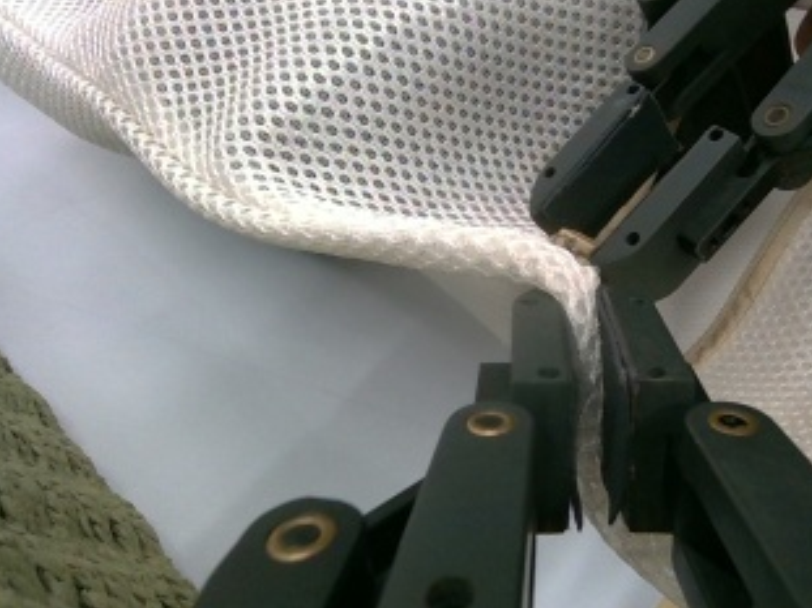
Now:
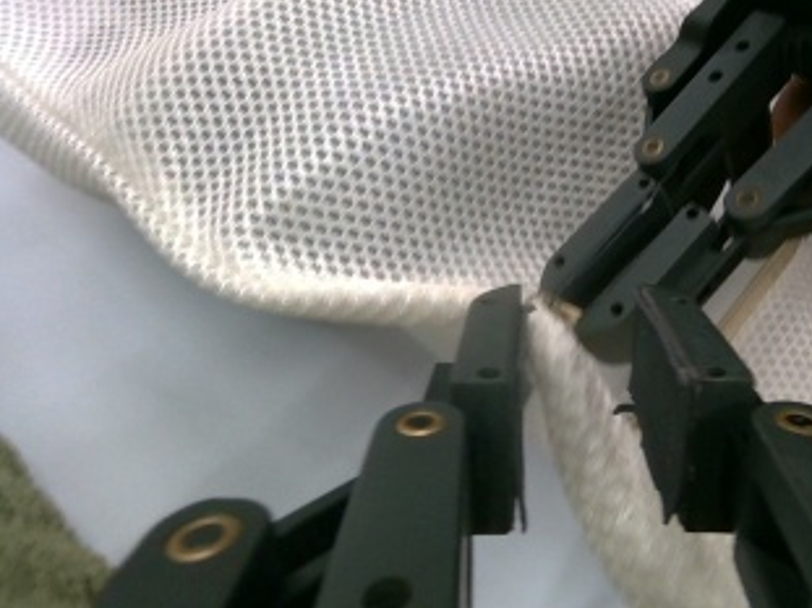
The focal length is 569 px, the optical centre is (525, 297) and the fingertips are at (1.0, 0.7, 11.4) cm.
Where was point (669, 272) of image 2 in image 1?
[687, 200]
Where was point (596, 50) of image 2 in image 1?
out of view
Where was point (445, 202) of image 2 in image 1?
[450, 118]
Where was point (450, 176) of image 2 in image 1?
[456, 90]
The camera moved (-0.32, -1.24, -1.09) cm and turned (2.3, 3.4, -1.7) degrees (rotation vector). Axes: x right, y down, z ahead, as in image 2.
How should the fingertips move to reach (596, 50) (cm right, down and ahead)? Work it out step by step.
In image 1: out of view, so can't triangulate
Depth by eye: about 17.9 cm
Right of the camera = (x - centre x) * depth / focal length = (596 - 525) * 17.9 / 569 = 2.2 cm
Down from the camera = (y - centre y) * depth / focal length = (50 - 297) * 17.9 / 569 = -7.8 cm
From the fingertips = (right, down, depth) - fingertips = (2.2, -7.8, 17.9) - (1.0, 0.7, 11.4) = (1.2, -8.5, 6.5) cm
Would closing now pinch that exact spot? no
